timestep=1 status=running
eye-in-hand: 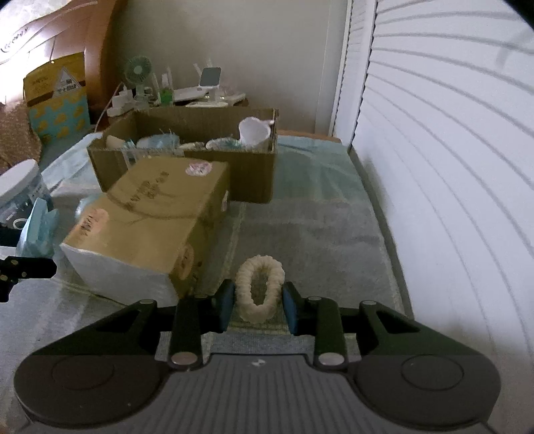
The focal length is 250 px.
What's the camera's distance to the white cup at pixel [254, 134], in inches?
Depth: 10.9 in.
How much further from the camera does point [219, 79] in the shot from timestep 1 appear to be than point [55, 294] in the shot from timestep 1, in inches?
Approximately 18.9 in.
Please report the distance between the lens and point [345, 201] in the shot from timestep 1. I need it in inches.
It's roughly 10.6 in from the lens.
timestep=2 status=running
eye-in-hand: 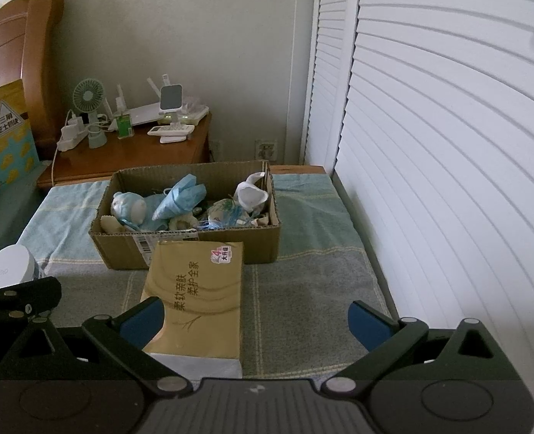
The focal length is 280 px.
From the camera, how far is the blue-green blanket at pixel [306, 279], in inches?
Approximately 12.7 in.
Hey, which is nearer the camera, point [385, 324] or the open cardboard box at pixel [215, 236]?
Point [385, 324] is nearer.
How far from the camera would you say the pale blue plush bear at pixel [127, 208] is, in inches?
The depth is 12.5 in.
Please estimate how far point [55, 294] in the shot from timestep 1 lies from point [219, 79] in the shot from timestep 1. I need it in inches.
Just about 27.7 in.
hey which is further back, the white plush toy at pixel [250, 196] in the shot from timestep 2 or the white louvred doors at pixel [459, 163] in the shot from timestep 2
The white plush toy sits farther back.
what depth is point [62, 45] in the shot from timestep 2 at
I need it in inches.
About 26.6 in from the camera.
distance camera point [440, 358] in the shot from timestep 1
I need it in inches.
The depth is 1.8 in.
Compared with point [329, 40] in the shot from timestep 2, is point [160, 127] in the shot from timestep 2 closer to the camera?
No.
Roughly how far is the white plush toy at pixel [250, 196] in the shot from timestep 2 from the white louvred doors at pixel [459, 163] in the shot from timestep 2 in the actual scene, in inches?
Straight line: 9.5 in.
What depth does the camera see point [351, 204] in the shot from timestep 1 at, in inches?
Estimated at 10.4 in.
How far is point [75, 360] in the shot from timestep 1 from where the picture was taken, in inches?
Its depth is about 1.8 in.
